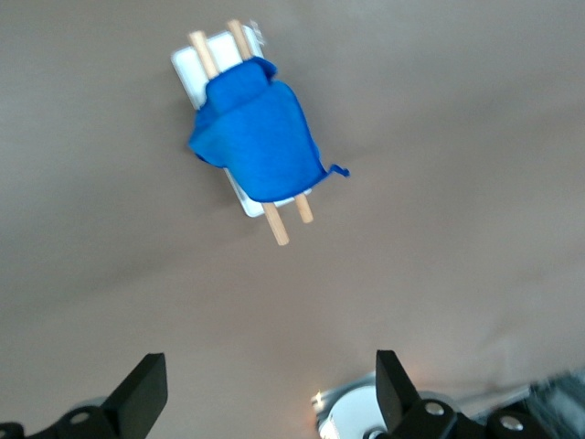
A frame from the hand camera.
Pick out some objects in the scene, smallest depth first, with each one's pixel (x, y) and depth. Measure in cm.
1. wooden stick: [197, 38]; 32.2 cm
2. wooden stick: [234, 26]; 34.8 cm
3. blue cloth: [250, 124]; 35.6 cm
4. wooden stick: [281, 235]; 41.8 cm
5. wooden stick: [303, 207]; 44.1 cm
6. white plastic tray: [186, 61]; 44.2 cm

